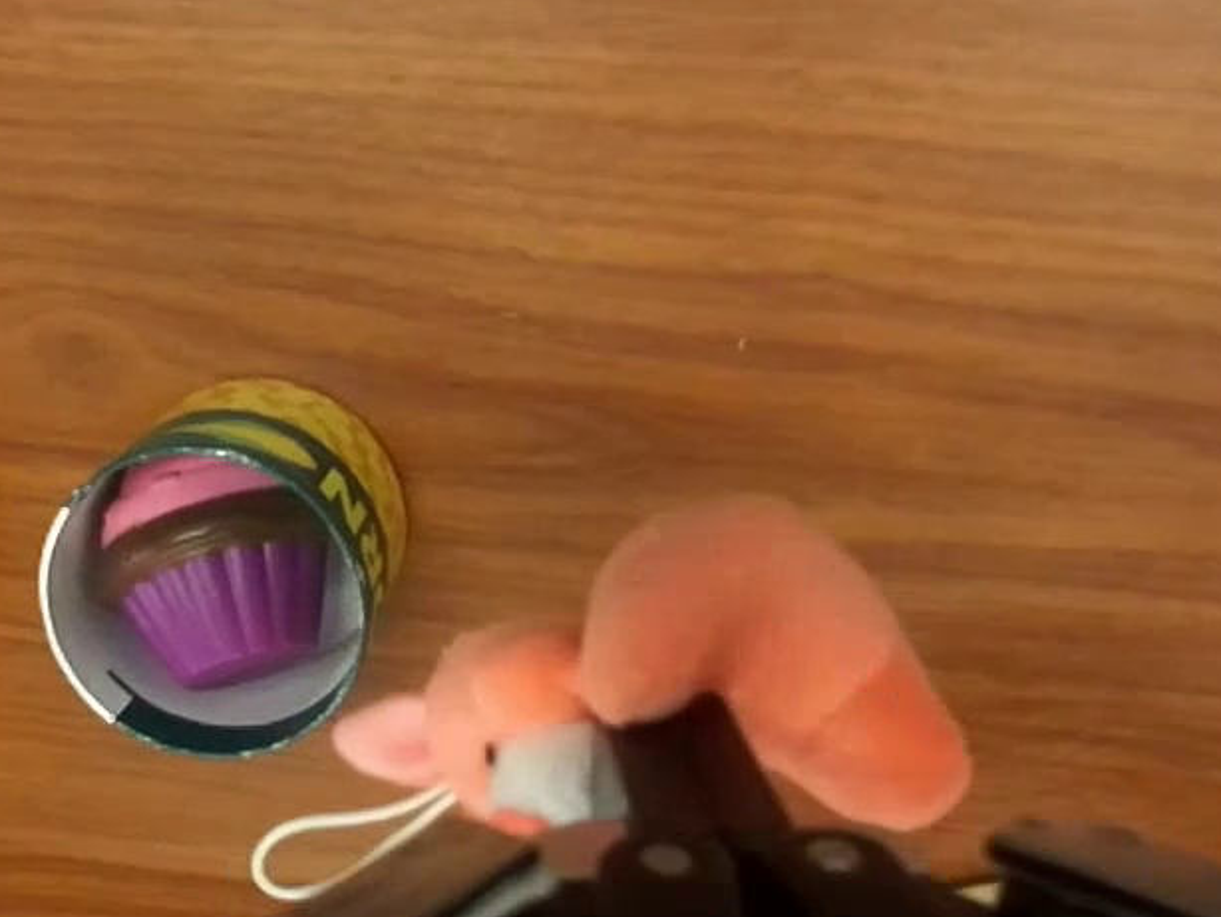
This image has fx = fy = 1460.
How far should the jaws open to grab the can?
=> About 0.063 meters, judging by the image.
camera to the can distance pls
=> Approximately 0.284 meters.
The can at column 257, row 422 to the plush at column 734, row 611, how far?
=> roughly 0.141 meters
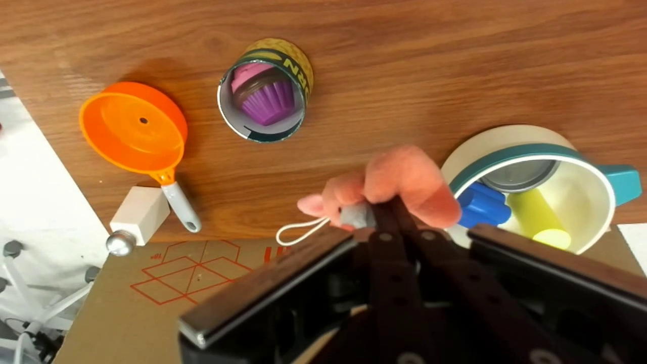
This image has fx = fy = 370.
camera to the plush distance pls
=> Approximately 0.165 meters.
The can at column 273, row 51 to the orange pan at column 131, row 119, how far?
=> roughly 0.165 meters
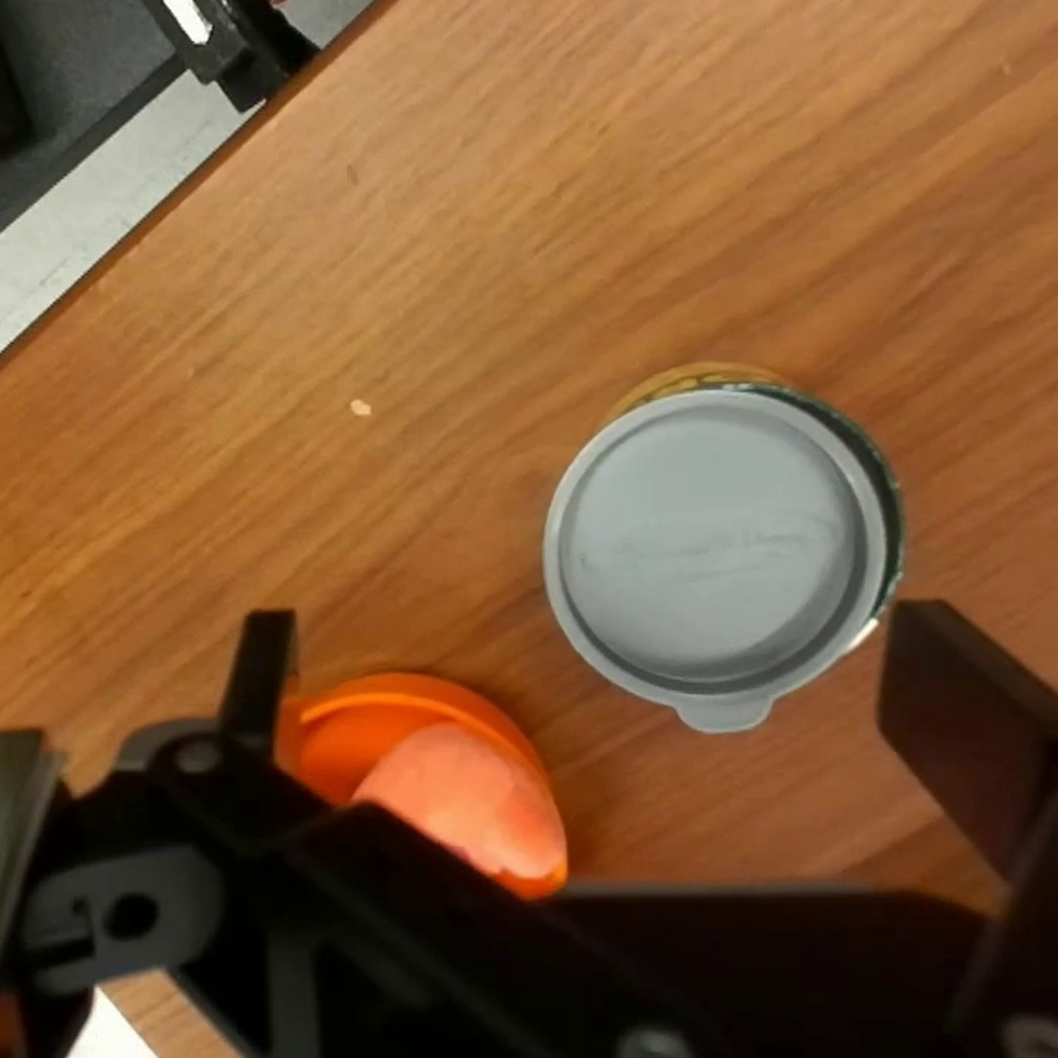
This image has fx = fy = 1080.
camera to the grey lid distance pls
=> Approximately 0.220 meters.
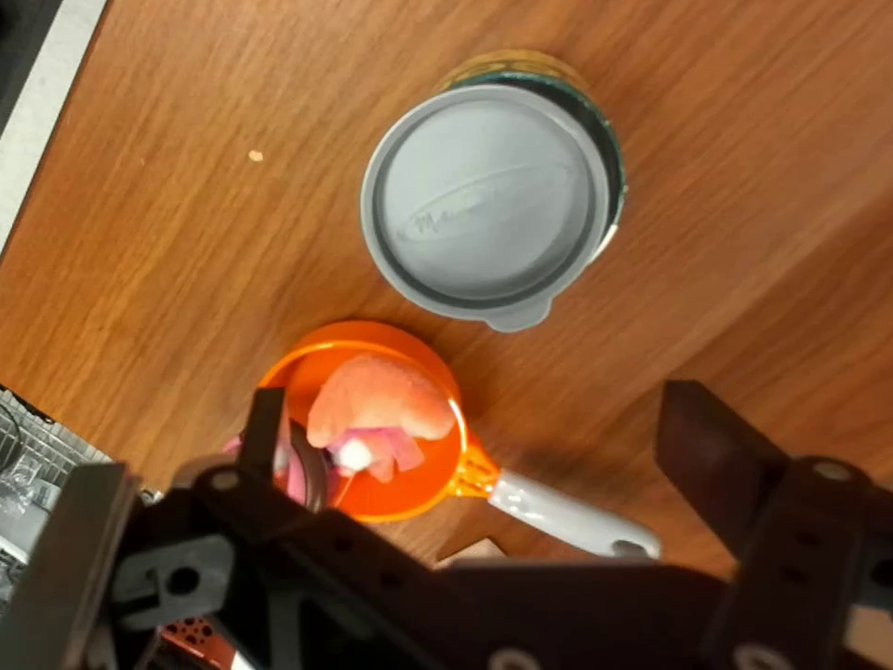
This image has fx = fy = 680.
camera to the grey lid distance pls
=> Approximately 0.189 meters.
